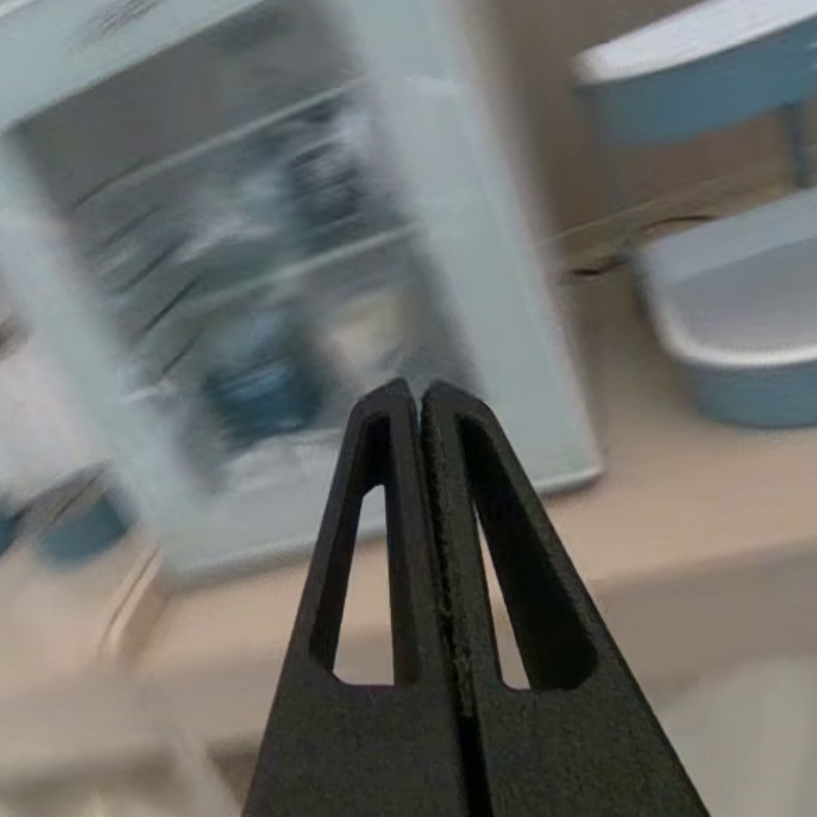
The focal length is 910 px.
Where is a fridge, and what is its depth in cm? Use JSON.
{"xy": [232, 175], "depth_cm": 67.0}
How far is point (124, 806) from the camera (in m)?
1.051
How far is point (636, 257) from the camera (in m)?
0.969
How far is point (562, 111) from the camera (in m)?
1.050
